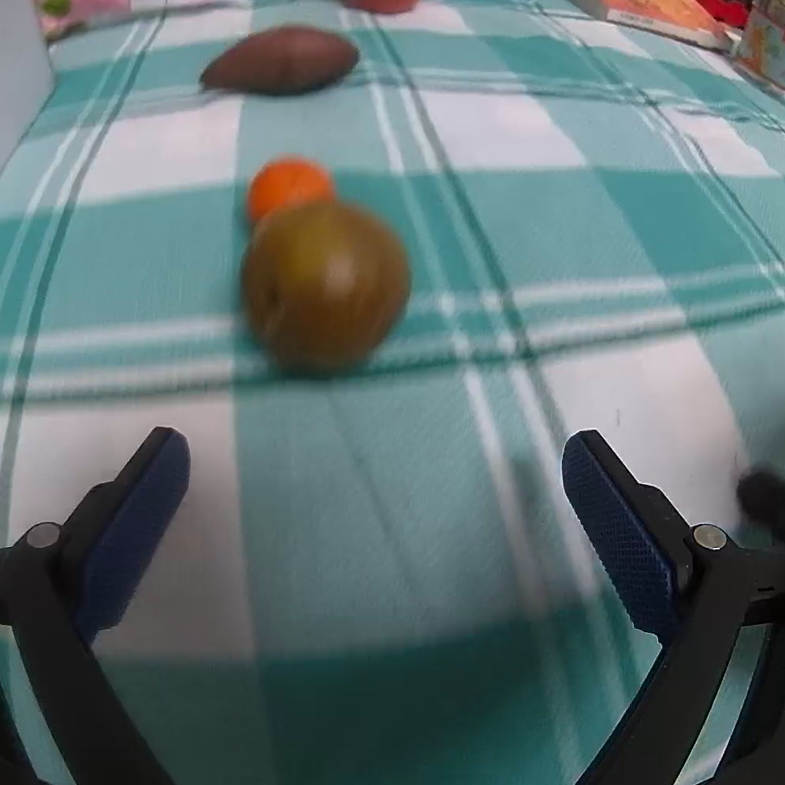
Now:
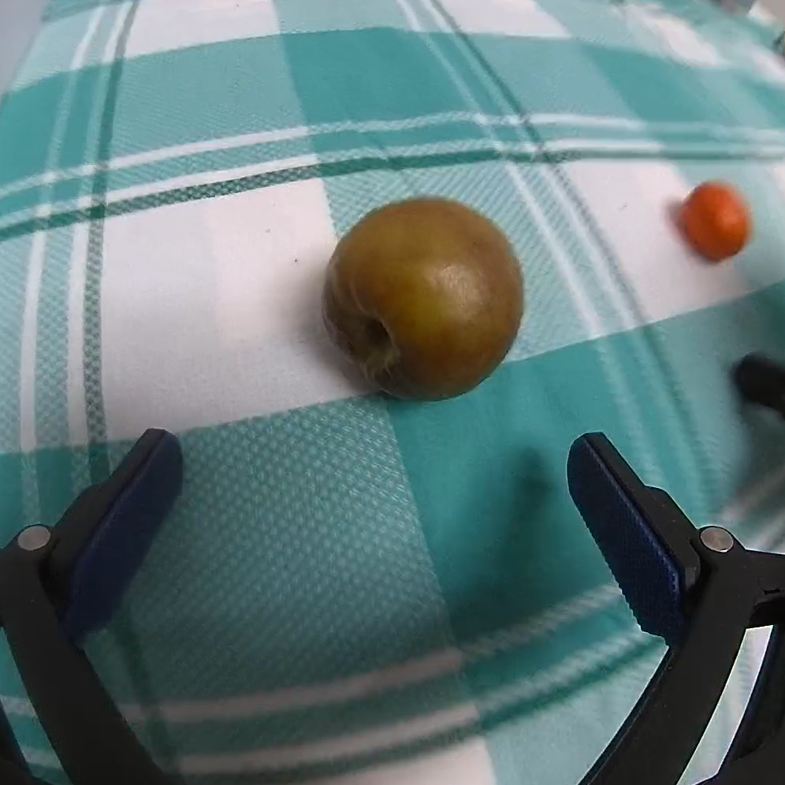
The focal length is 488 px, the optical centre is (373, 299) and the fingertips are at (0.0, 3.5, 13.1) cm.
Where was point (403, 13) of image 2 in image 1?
[384, 147]
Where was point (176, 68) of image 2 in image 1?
[121, 221]
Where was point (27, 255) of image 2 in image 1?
out of view
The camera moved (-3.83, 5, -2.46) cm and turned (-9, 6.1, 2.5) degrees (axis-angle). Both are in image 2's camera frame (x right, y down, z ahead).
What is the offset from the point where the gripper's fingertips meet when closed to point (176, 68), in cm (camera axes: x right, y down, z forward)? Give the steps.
Match in image 1: (121, 221)
Lens distortion: noticeable, but triangulation still works here
Corrected for the turn = (121, 221) rotated by (9, -6.1, -2.5) degrees = (34, 145)
Shift in x = 34 - 176 = -142 px
Pixels from centre = 34 - 373 = -339 px
Depth = (focal length * move right - pixels from centre * move ahead) / shift = (488 * (-3.83) - (-339) * (-2.46)) / (-142) = (-1869.04 - 833.94) / (-142) = -2702.98 / (-142) = 19.0 cm
Right of the camera ~ -8.9 cm
Down from the camera ~ -10.4 cm
Offset = (right, down, depth) - fingertips = (-8.9, -10.4, 19.0) - (0.0, 3.5, 13.1) = (-8.9, -13.9, 5.9) cm
Would the fingertips close on that exact spot? no
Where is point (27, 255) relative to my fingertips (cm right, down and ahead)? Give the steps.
Match in image 1: out of view, so can't triangulate
Depth by eye ~ 13.5 cm
Right of the camera ~ -11.7 cm
Down from the camera ~ -1.5 cm
Offset = (right, down, depth) - fingertips = (-11.7, -1.5, 13.5) - (0.0, 3.5, 13.1) = (-11.7, -5.0, 0.4) cm
Would the fingertips close on that exact spot? no
